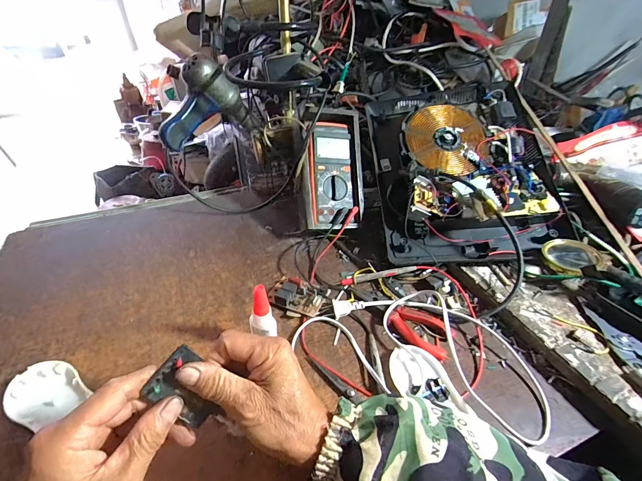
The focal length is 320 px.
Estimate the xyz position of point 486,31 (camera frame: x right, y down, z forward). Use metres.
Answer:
(0.462, -0.584, 0.907)

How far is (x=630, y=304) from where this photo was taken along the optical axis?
41.8 centimetres

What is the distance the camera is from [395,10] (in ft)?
2.845

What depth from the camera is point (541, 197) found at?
0.523 meters

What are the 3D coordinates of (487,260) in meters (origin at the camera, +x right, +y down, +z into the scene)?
(0.251, 0.030, 0.486)

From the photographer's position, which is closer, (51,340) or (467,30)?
(51,340)

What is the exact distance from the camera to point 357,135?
0.569 metres

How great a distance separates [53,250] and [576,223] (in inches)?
33.64

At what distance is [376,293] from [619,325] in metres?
0.306

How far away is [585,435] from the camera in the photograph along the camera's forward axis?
1.126ft

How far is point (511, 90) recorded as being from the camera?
25.32 inches

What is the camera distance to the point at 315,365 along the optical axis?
1.280ft

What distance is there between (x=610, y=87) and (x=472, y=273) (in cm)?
87.3

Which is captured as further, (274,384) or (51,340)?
(51,340)

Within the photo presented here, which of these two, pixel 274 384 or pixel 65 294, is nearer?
pixel 274 384

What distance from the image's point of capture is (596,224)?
1.695 feet

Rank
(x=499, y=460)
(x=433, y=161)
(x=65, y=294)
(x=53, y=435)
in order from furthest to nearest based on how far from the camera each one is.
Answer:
(x=433, y=161) > (x=65, y=294) > (x=499, y=460) > (x=53, y=435)

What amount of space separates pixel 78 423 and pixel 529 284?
1.756ft

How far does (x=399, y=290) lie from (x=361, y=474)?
0.933 ft

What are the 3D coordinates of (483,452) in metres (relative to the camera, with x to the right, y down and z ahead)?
(0.133, 0.174, 0.263)

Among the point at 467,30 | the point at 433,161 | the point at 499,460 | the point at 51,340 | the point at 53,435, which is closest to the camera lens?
the point at 53,435

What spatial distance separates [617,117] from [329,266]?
0.799 metres

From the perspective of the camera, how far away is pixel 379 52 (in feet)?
2.812
